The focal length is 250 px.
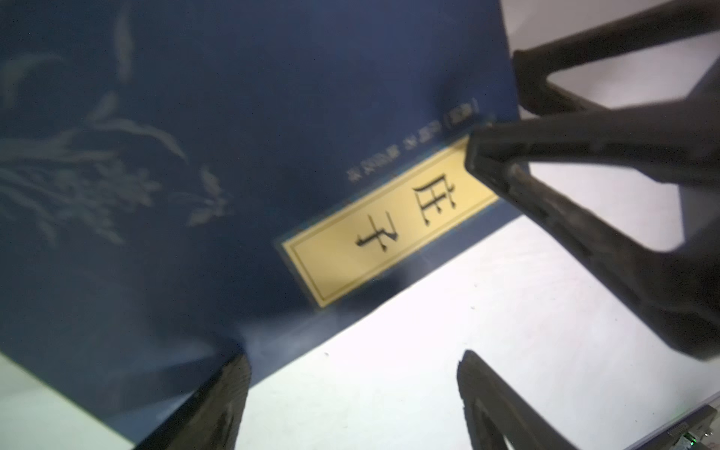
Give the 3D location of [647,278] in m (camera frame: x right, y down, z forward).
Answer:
(0.075, 0.013, 0.065)

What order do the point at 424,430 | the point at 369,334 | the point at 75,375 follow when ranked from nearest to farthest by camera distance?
the point at 75,375 < the point at 369,334 < the point at 424,430

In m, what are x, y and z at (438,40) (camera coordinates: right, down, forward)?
(0.025, -0.052, 0.077)

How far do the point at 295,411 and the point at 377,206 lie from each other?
0.107 meters

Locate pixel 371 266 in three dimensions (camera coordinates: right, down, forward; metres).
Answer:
(0.006, 0.016, 0.100)

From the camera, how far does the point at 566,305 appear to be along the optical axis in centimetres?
17.6

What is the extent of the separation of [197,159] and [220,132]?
0.010 metres

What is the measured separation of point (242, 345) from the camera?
96 millimetres

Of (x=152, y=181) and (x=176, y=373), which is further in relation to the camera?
(x=176, y=373)

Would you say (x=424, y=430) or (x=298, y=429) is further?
(x=424, y=430)

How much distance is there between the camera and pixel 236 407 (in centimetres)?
8.5

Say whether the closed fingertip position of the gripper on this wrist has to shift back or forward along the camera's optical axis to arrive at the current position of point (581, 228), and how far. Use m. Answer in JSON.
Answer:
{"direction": "back", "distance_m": 0.022}

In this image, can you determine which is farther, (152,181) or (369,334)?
(369,334)

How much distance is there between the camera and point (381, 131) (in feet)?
0.271

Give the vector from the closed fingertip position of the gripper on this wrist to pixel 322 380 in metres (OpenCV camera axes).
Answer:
(-0.017, 0.024, 0.031)

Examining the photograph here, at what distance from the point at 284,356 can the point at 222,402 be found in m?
0.028

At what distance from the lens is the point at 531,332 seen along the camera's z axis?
172 mm

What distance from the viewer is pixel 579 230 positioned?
0.242 feet

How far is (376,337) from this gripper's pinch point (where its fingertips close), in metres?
0.036

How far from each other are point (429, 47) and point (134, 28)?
0.078 metres

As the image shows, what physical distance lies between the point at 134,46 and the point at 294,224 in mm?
59

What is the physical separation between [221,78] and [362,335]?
0.114 metres

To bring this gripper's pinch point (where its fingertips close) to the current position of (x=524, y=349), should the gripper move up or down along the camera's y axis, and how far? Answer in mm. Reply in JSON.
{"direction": "down", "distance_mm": 32}

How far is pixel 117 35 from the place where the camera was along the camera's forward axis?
0.199 feet

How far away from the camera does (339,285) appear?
9.9cm

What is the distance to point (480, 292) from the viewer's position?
144mm

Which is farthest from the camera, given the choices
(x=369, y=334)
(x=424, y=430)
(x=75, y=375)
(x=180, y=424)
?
(x=424, y=430)
